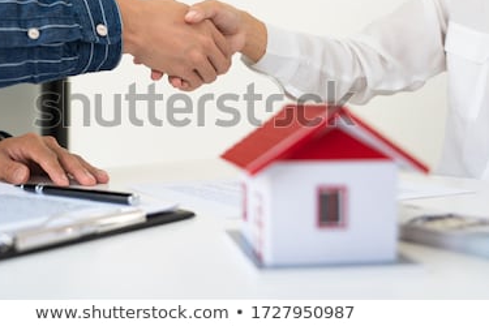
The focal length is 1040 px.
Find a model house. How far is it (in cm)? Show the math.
Pixel: (318, 188)
Endpoints: (227, 151), (394, 219)
Span in the image = √((394 − 227)² + (219 − 151)²) = 180 px
Real span ≈ 11.5 cm
Distance from the camera = focal length × real span / span in the image = 1040 × 11.5 / 180 = 66.4 cm
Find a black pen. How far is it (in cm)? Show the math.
Pixel: (82, 193)
Endpoints: (17, 185), (138, 200)
Span in the image = √((138 − 17)² + (200 − 185)²) = 122 px
Real span ≈ 9.8 cm
Distance from the camera = focal length × real span / span in the image = 1040 × 9.8 / 122 = 83.5 cm
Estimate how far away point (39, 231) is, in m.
0.718
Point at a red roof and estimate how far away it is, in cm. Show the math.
Pixel: (316, 138)
Endpoints: (232, 146), (425, 167)
Span in the image = √((425 − 232)² + (167 − 146)²) = 194 px
Real span ≈ 12.4 cm
Distance from the camera = focal length × real span / span in the image = 1040 × 12.4 / 194 = 66.5 cm
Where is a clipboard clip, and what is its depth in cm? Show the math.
Pixel: (72, 230)
Endpoints: (5, 244), (145, 214)
Span in the image = √((145 − 5)² + (244 − 214)²) = 143 px
Real span ≈ 10.0 cm
Distance from the camera = focal length × real span / span in the image = 1040 × 10.0 / 143 = 72.7 cm
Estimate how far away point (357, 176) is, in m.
0.664
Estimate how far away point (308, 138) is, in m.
0.652
